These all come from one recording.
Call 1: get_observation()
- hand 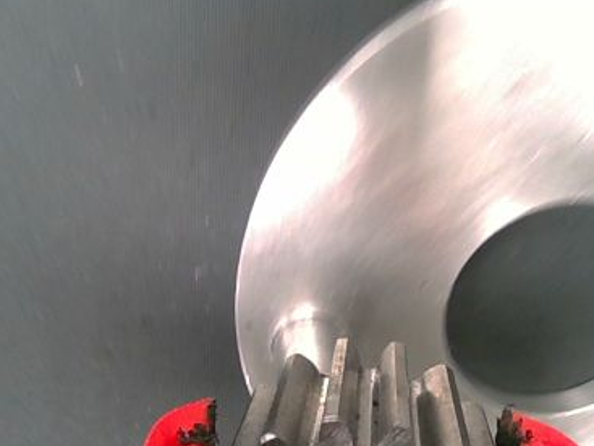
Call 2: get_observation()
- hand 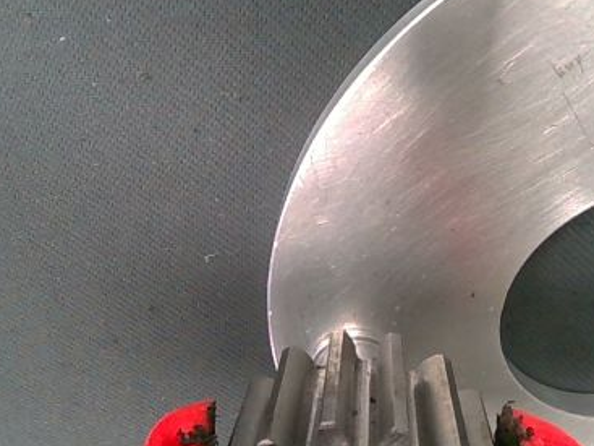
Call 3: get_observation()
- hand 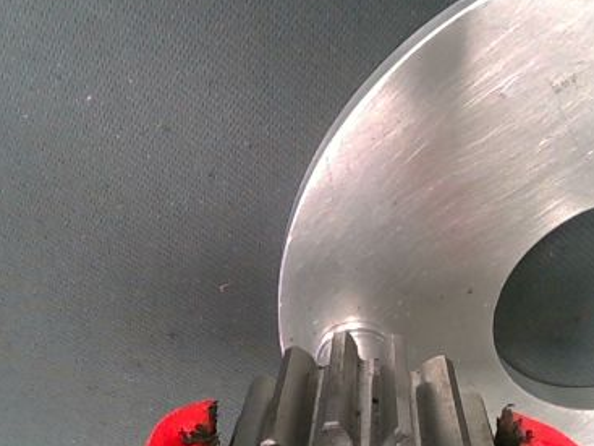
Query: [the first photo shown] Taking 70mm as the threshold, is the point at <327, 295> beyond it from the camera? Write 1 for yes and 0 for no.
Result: 1
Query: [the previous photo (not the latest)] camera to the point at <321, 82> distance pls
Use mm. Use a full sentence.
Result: The distance from the camera to the point at <321, 82> comes out to 108mm.
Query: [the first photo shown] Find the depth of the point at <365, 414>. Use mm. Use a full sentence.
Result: The distance from the camera to the point at <365, 414> comes out to 81mm.
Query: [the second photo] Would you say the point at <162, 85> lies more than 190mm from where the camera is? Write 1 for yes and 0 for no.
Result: 0
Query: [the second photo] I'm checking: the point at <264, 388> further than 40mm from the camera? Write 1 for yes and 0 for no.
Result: 1
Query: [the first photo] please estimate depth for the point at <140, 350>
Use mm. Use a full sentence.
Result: The depth of the point at <140, 350> is 142mm.
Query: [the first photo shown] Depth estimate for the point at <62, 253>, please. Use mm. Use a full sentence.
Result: The scene depth at the point at <62, 253> is 134mm.
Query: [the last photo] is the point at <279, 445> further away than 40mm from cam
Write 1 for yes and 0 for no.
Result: 1
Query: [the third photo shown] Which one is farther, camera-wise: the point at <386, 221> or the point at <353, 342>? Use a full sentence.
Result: Ranking the point at <386, 221> and the point at <353, 342> by depth, the farther comes out as the point at <386, 221>.
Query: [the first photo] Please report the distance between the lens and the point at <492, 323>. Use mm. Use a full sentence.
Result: Along the camera's viewing axis, the point at <492, 323> is 140mm out.
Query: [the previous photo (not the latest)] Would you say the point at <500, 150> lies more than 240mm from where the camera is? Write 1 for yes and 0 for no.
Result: 0
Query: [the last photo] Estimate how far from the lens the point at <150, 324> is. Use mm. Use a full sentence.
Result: The point at <150, 324> sits 136mm from the camera.
